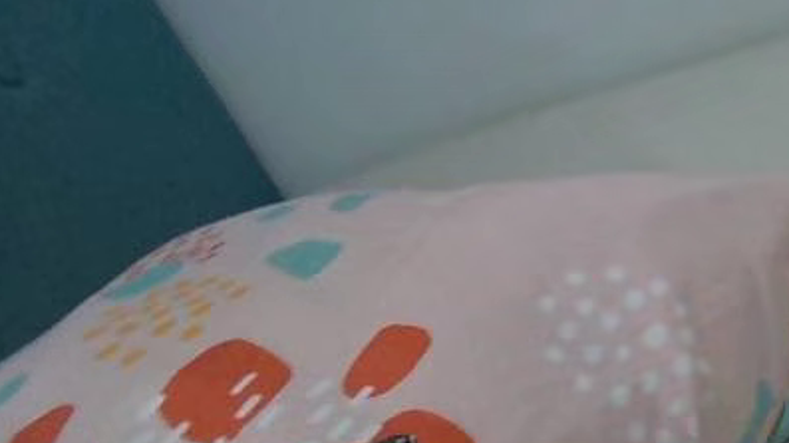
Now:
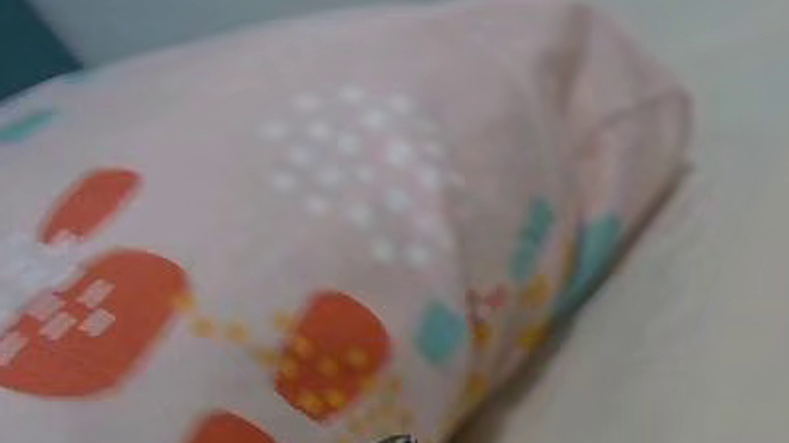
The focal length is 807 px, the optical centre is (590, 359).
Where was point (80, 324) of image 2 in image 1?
out of view
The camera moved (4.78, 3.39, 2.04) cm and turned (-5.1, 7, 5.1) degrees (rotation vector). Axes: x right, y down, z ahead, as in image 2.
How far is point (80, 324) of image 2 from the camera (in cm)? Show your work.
Match in image 1: out of view, so can't triangulate
Estimated depth ≈ 20.1 cm
